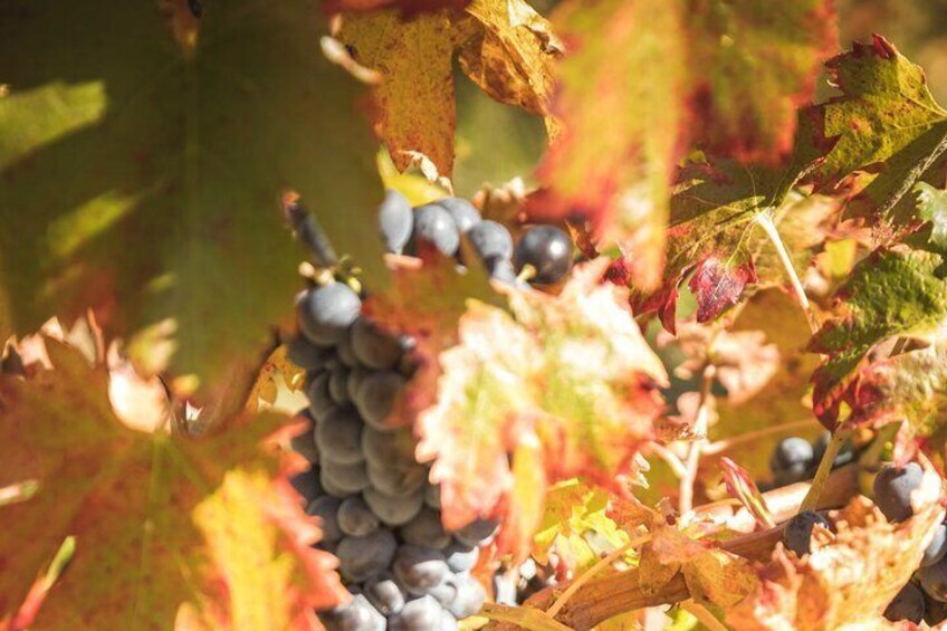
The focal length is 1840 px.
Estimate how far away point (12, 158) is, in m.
0.353
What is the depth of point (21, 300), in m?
0.355
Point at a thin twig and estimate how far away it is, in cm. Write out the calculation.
Location: (698, 442)
Edge pixels: (682, 514), (711, 342)
Size in pixels = √((711 - 682)² + (514 - 342)²) = 174 px
Actual size ≈ 5.2 cm
Distance from the camera = focal length · actual size / size in pixels = 1840 · 5.2 / 174 = 55.0 cm
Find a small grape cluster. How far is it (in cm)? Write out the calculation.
Location: (479, 233)
Edge pixels: (379, 213), (571, 263)
Size in pixels = √((571 - 379)² + (263 - 213)²) = 198 px
Actual size ≈ 4.3 cm
Distance from the camera = focal length · actual size / size in pixels = 1840 · 4.3 / 198 = 40.0 cm
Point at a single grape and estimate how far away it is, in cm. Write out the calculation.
Location: (327, 312)
Edge pixels: (303, 332), (354, 292)
Size in pixels = √((354 - 303)² + (332 - 292)²) = 65 px
Actual size ≈ 1.4 cm
Distance from the camera = focal length · actual size / size in pixels = 1840 · 1.4 / 65 = 39.6 cm
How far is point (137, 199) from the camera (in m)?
0.353
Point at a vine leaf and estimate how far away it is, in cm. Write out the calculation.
Location: (732, 237)
Edge pixels: (633, 304), (828, 197)
Size in pixels = √((828 - 633)² + (304 - 197)²) = 222 px
Actual size ≈ 5.7 cm
Distance from the camera = focal length · actual size / size in pixels = 1840 · 5.7 / 222 = 47.2 cm
